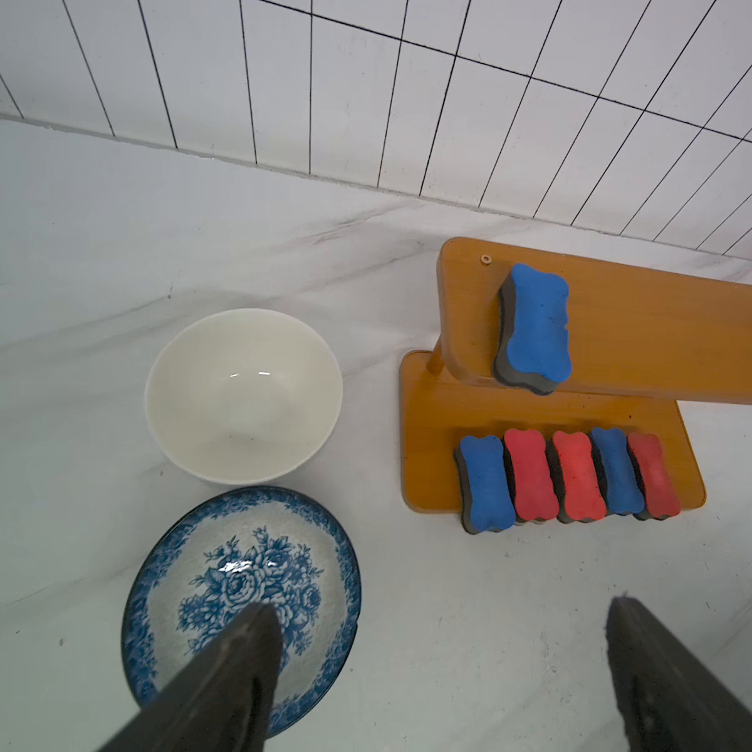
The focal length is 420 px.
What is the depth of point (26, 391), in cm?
29.2
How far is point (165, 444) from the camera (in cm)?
24.8
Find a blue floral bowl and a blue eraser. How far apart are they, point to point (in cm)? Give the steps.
Blue floral bowl: at (257, 544), depth ≈ 27.5 cm
Blue eraser: at (612, 460), depth ≈ 35.9 cm
Gap in the image plane ≈ 27.0 cm
Depth gap = 35.9 − 27.5 = 8.4 cm
Straight-line distance = √(gap in the image plane² + depth gap²) = √(27.0² + 8.4²) = 28.3 cm
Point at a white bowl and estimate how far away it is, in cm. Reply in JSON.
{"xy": [244, 382], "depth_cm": 32.7}
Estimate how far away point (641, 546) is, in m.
0.371
